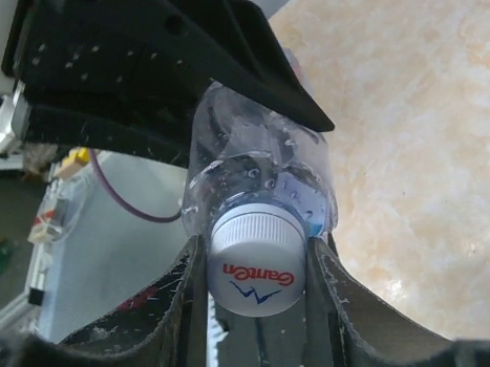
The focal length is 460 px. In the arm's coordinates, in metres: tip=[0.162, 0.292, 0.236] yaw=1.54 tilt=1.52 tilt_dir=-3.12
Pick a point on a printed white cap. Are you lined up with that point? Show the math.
Printed white cap: at (254, 264)
Spot straight below the gripper: (262, 248)
Offset right in the image ≈ 0.006 m
Offset up in the image ≈ -0.012 m
Image right, in the arm's axes = (cos(yaw), sin(yaw)) = (cos(1.54), sin(1.54)) = (0.031, 1.000)
Image up, in the arm's axes = (-sin(yaw), cos(yaw)) = (-1.000, 0.031)
Move = offset right * image right + offset up * image up = 0.006 * (0.031, 1.000) + (-0.012) * (-1.000, 0.031) = (0.012, 0.006) m
Goal = tip + move = (0.162, 0.292) + (0.012, 0.006) = (0.174, 0.298) m
Length of the move = sqrt(0.012^2 + 0.006^2) = 0.013 m
Lined up (within 0.02 m)? 0.013 < 0.02, so yes
